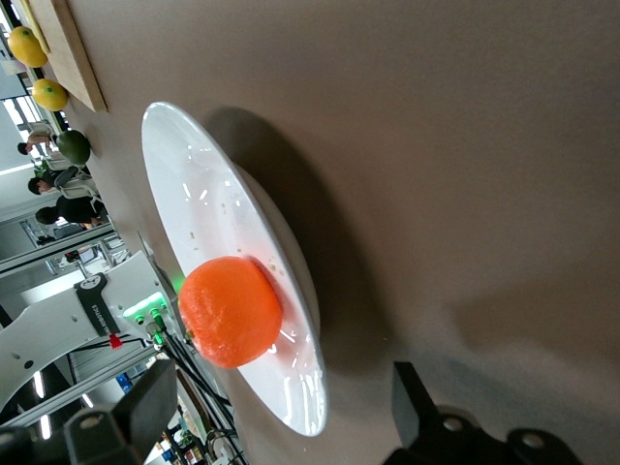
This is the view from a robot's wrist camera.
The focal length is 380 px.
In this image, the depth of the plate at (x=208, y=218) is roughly 292 mm.
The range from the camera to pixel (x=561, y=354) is 106 mm.
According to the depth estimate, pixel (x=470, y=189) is 108 mm from the camera.
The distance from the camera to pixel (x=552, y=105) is 83 mm.
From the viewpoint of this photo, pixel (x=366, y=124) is 131 mm away.
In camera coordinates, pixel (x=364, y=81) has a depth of 124 mm.
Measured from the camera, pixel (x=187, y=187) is 278 mm away.
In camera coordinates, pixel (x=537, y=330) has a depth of 109 mm.
